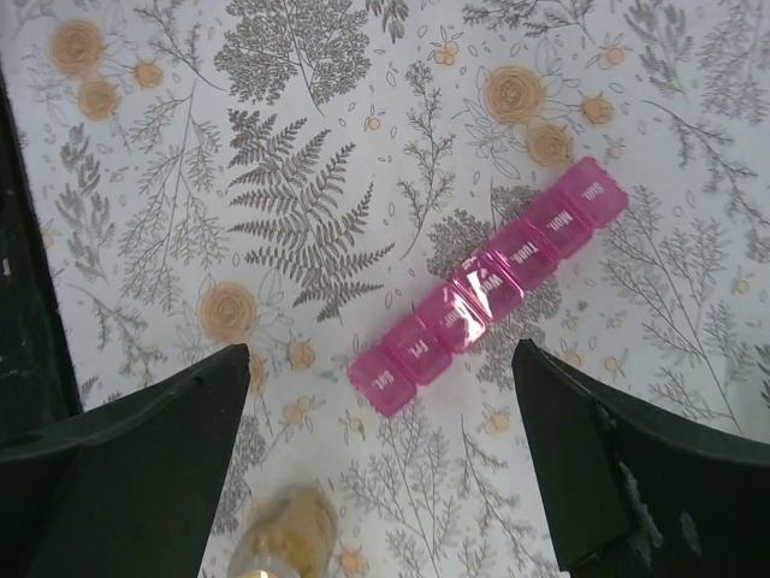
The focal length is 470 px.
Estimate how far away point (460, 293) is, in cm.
28.4
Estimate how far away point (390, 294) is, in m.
0.309
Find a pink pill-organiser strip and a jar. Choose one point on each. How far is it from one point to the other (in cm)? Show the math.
Pink pill-organiser strip: pixel (520, 258), depth ≈ 28.3 cm
Jar: pixel (290, 541), depth ≈ 25.3 cm
Gap across the image ≈ 20.3 cm
Depth gap = 28.3 − 25.3 = 3.0 cm
Straight-line distance = √(gap across the image² + depth gap²) = √(20.3² + 3.0²) = 20.5 cm
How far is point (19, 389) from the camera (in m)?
0.323
